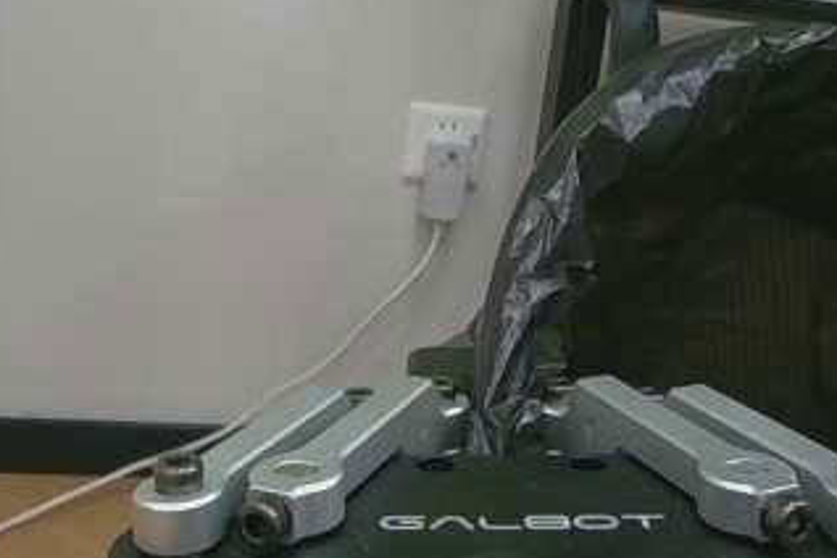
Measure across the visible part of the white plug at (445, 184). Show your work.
Actual size ≈ 9.6 cm
Edges: (440, 222), (452, 133)
Size in pixels = √((452 − 440)² + (222 − 133)²) = 90 px
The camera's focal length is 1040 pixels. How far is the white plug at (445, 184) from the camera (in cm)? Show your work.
Distance = focal length × actual size / size in pixels = 1040 × 9.6 / 90 = 110.9 cm
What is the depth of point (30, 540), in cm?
97.1
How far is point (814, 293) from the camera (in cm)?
28.9
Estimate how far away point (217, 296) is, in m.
1.11
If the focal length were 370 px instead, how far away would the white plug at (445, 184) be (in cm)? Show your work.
Distance = focal length × actual size / size in pixels = 370 × 9.6 / 90 = 39.5 cm
